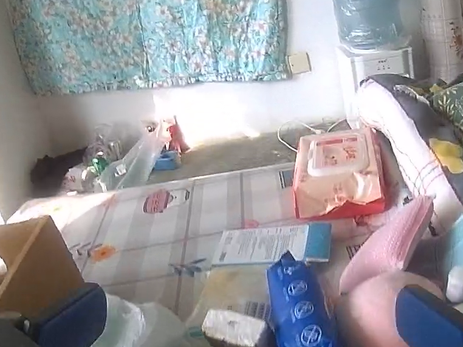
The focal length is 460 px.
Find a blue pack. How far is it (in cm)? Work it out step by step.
Pixel: (304, 322)
Edge pixels: (274, 339), (330, 315)
Span in pixels = sqrt((330 - 274)^2 + (339 - 315)^2) = 61 px
Real span: about 4.7 cm
Distance from the camera = focal length * real span / span in pixels = 460 * 4.7 / 61 = 35.4 cm
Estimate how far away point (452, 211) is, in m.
0.437
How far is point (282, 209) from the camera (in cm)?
64.9
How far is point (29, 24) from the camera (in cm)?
186.8
